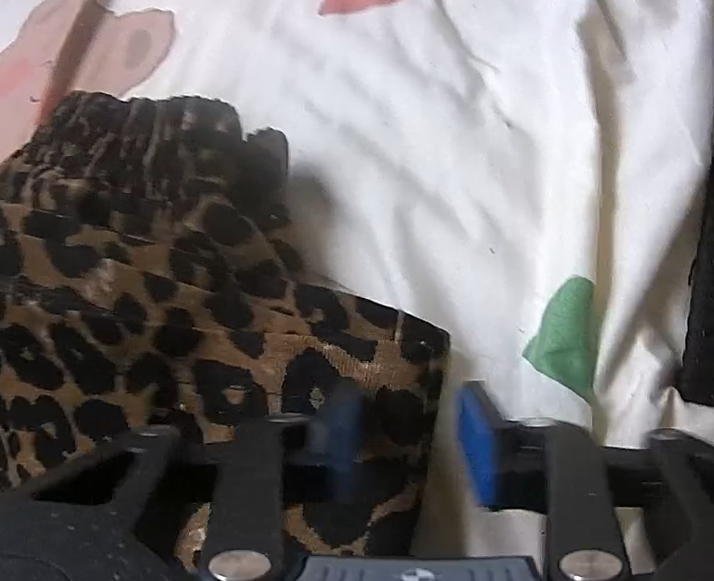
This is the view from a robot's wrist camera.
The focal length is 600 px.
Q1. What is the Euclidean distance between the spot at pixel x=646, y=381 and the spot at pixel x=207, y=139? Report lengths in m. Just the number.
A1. 0.186

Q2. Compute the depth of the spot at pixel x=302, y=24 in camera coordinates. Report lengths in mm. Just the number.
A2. 313

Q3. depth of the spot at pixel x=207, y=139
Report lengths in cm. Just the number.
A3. 22.9

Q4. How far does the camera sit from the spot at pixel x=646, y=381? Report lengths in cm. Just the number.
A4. 17.8

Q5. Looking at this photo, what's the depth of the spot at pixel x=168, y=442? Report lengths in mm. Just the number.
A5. 89

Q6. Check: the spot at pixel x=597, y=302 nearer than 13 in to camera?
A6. Yes

